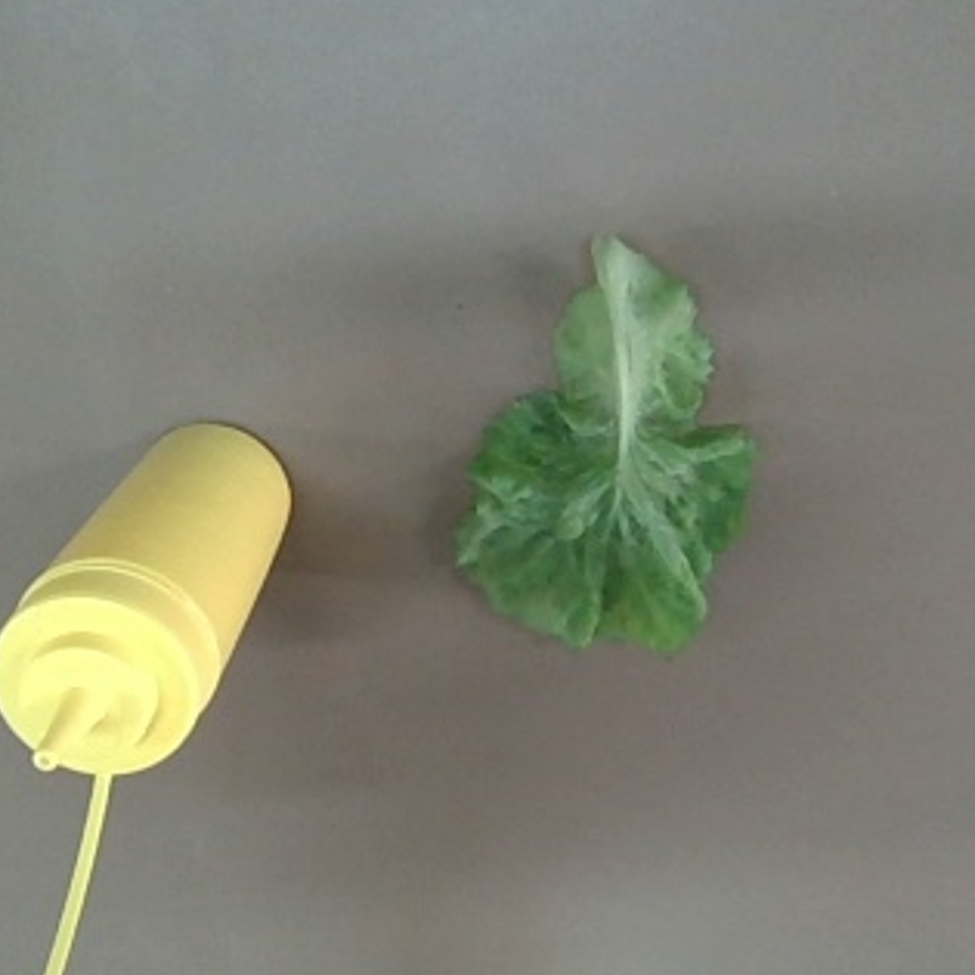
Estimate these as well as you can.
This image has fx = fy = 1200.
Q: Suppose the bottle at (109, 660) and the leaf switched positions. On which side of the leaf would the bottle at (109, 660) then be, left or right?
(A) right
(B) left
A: (A)
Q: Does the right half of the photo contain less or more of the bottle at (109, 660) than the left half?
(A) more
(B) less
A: (B)
